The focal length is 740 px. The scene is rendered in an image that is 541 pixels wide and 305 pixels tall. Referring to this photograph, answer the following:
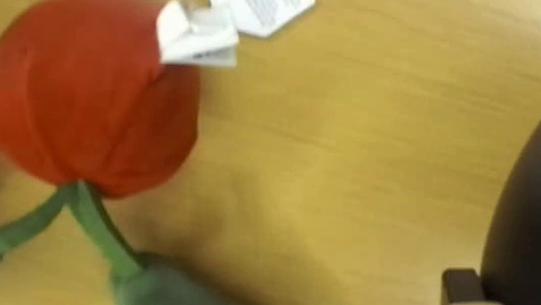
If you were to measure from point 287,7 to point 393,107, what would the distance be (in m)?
0.060

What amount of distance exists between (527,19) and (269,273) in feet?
0.505

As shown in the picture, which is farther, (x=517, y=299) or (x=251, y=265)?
(x=251, y=265)

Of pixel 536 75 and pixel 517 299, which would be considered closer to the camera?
pixel 517 299

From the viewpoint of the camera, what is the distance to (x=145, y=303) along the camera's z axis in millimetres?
284

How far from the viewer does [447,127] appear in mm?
313

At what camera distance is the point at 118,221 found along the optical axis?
0.329m

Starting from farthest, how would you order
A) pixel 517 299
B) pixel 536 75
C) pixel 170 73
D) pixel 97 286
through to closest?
pixel 97 286, pixel 536 75, pixel 170 73, pixel 517 299

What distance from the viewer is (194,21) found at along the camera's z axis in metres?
0.257

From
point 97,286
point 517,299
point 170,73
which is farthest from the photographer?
point 97,286

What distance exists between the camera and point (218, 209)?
0.326 m

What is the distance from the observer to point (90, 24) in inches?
9.99

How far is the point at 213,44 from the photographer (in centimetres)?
25.4

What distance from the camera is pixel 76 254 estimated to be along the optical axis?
1.090 ft

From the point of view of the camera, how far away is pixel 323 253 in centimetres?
32.4

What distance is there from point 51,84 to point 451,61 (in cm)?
15.8

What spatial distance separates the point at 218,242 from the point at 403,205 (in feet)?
0.271

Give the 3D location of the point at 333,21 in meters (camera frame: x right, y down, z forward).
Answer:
(0.027, -0.054, 0.311)

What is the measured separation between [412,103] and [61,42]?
0.141m

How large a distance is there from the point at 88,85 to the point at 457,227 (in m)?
0.165

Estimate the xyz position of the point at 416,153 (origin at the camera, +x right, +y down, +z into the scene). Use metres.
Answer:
(0.063, 0.000, 0.316)

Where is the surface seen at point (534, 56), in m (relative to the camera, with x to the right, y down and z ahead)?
(0.111, -0.041, 0.306)

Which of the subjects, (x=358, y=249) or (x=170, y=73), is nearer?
(x=170, y=73)
